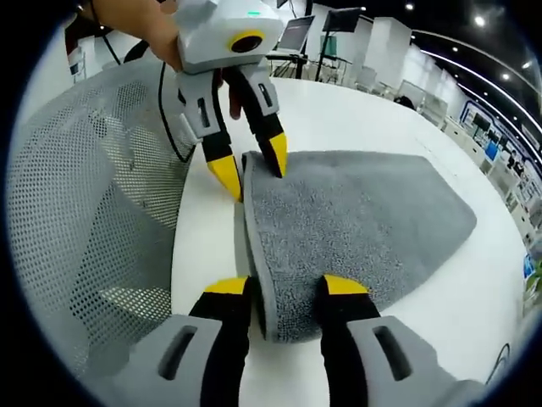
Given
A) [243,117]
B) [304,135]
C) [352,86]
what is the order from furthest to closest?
[352,86] > [243,117] > [304,135]

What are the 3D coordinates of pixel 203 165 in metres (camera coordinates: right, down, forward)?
(-0.090, -0.038, 0.197)

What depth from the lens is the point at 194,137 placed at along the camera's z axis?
0.427 ft

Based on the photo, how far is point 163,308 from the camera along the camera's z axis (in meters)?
0.092

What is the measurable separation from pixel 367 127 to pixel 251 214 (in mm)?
342

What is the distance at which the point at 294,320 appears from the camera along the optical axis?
9.3cm

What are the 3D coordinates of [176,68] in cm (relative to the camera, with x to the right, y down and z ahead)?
(-8.9, -11.2, 10.5)

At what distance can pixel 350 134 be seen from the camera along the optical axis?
0.994 ft

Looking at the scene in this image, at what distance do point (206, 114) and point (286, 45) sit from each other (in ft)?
3.156

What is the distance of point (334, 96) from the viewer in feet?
1.681

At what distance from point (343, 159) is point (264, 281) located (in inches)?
6.79

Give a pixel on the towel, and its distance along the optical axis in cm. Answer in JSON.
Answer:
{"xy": [356, 220], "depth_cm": 15.4}

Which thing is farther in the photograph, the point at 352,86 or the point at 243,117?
the point at 352,86

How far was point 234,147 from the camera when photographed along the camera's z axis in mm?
227

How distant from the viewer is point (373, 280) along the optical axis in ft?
0.383

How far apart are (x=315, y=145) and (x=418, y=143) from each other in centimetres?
35.3

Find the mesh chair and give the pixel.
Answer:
(93, 212)

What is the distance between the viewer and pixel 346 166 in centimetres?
20.6

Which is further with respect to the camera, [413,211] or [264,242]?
[413,211]
